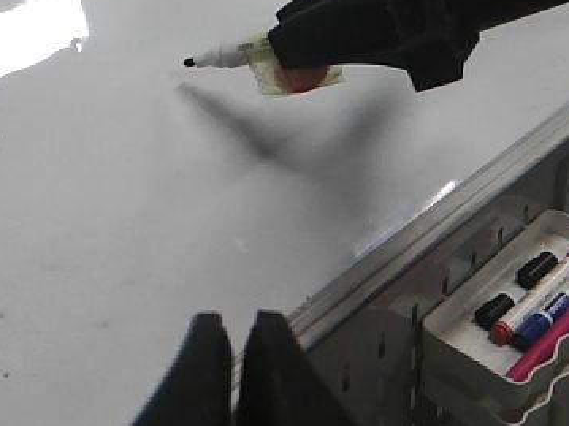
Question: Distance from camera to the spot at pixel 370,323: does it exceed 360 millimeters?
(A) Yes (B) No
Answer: A

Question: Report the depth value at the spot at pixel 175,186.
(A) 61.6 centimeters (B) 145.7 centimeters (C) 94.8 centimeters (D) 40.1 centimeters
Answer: D

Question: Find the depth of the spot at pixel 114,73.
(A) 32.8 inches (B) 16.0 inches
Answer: B

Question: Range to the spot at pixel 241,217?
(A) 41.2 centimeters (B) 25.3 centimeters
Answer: A

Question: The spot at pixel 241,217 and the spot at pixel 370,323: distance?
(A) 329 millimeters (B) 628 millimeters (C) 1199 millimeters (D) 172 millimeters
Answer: D

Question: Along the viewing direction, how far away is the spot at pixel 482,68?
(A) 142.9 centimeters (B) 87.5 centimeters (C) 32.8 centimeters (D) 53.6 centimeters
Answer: D

